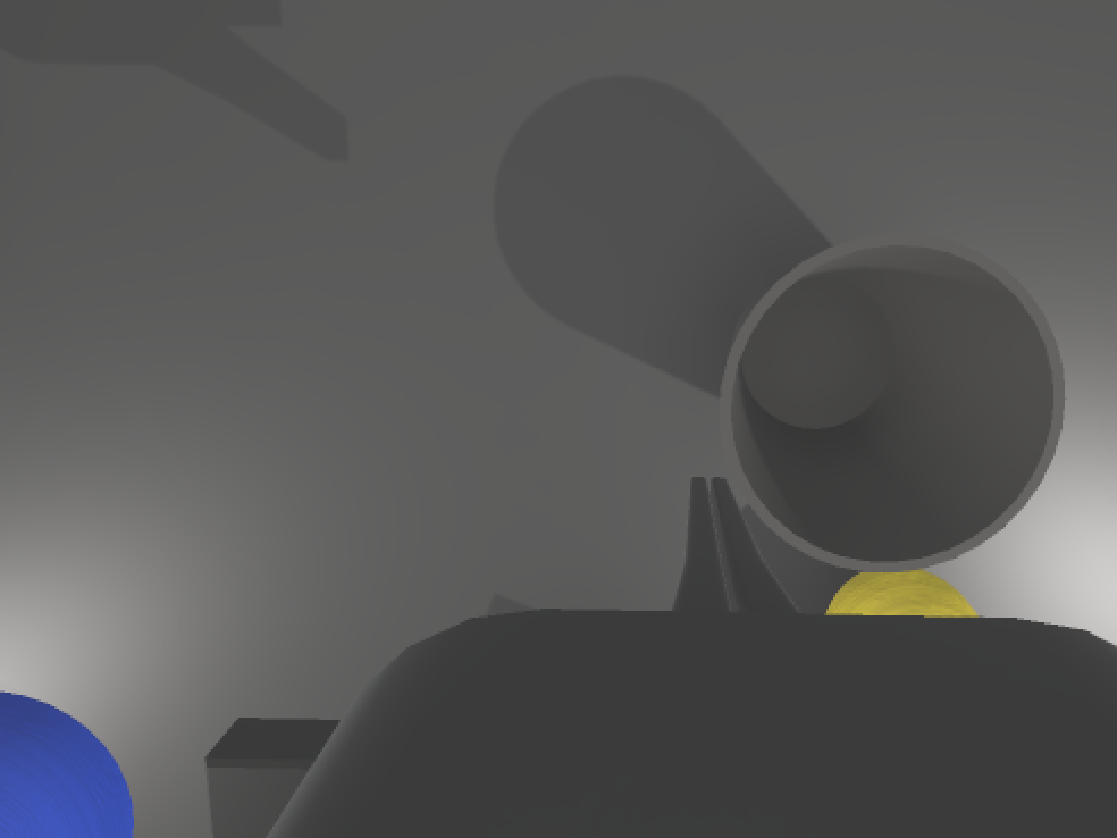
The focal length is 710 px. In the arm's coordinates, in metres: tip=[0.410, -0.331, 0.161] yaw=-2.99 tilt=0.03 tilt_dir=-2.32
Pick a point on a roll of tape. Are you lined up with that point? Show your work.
Roll of tape: pixel (23, 786)
Going straight down, the gripper lands at: (675, 372)
Error right in the image ≈ -0.230 m
Error up in the image ≈ -0.146 m
Image right, in the arm's axes = (cos(yaw), sin(yaw)) = (cos(-2.99), sin(-2.99)) = (-0.989, -0.151)
Image up, in the arm's axes = (-sin(yaw), cos(yaw)) = (0.151, -0.989)
Move = error right * image right + error up * image up = -0.230 * (-0.989, -0.151) + (-0.146) * (0.151, -0.989) = (0.205, 0.179) m
Target = tip + move = (0.410, -0.331) + (0.205, 0.179) = (0.615, -0.152) m
Distance to move = sqrt(0.205^2 + 0.179^2) = 0.272 m
Lined up (within 0.02 m)? 0.272 >= 0.02, so no
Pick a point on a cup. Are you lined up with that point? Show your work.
Cup: pixel (891, 403)
Going straight down, the gripper lands at: (675, 372)
Error right in the image ≈ 0.077 m
Error up in the image ≈ -0.008 m
Image right, in the arm's axes = (cos(yaw), sin(yaw)) = (cos(-2.99), sin(-2.99)) = (-0.989, -0.151)
Image up, in the arm's axes = (-sin(yaw), cos(yaw)) = (0.151, -0.989)
Move = error right * image right + error up * image up = 0.077 * (-0.989, -0.151) + (-0.008) * (0.151, -0.989) = (-0.077, -0.004) m
Target = tip + move = (0.410, -0.331) + (-0.077, -0.004) = (0.333, -0.335) m
Distance to move = sqrt((-0.077)^2 + (-0.004)^2) = 0.077 m
Lined up (within 0.02 m)? 0.077 >= 0.02, so no
